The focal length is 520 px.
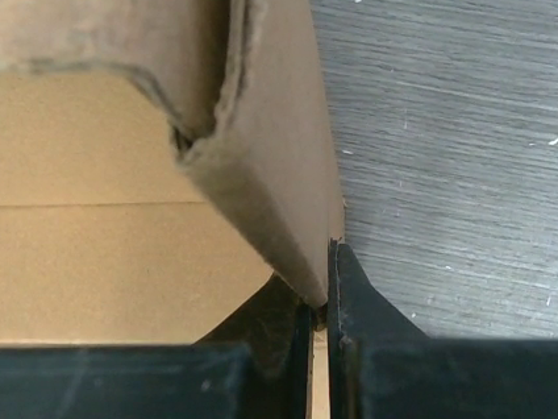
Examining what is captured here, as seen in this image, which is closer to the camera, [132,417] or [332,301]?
[132,417]

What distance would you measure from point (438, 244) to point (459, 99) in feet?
0.202

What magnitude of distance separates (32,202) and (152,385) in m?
0.225

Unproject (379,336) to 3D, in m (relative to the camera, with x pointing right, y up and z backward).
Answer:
(0.016, -0.020, -0.079)

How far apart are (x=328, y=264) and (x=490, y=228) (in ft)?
0.393

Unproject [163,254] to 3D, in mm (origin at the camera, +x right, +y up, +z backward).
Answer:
(-49, -19, -229)

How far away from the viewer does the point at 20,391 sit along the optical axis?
0.035 metres

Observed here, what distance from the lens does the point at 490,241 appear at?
211 mm

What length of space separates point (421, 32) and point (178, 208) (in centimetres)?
12.8

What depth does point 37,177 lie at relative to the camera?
211mm

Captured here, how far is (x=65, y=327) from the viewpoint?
0.779 ft

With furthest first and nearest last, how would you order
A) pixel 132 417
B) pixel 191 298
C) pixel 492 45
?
pixel 191 298 > pixel 492 45 > pixel 132 417

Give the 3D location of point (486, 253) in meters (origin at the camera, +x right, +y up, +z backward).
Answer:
(0.087, -0.019, -0.211)

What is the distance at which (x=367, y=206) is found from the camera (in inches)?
8.65

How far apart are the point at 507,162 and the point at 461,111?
29 millimetres

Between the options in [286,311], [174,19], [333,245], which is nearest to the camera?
[174,19]

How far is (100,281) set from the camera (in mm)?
235

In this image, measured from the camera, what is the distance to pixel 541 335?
0.687ft

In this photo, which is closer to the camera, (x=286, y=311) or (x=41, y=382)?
(x=41, y=382)

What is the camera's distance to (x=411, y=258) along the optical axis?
218mm

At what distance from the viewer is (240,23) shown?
0.072 metres

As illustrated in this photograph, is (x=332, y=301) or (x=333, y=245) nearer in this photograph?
(x=332, y=301)

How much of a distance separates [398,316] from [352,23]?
16.0cm
